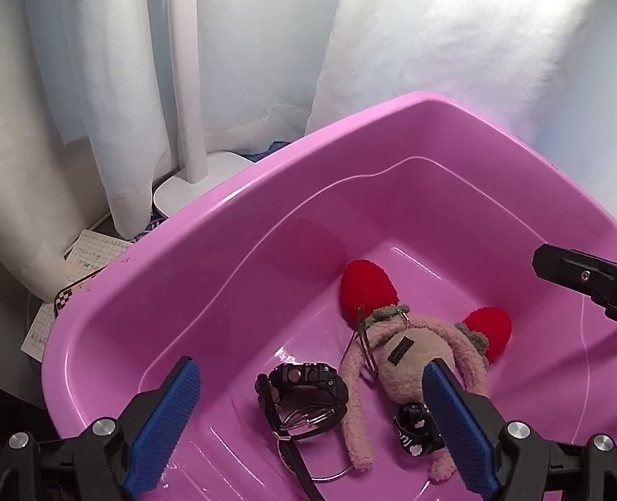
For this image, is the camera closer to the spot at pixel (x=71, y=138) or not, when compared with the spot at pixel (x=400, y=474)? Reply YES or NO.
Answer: NO
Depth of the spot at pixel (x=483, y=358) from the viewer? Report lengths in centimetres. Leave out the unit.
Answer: 27.5
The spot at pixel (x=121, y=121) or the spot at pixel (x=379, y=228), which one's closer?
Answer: spot at pixel (x=121, y=121)
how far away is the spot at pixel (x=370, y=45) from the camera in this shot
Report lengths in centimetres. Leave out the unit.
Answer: 29.4
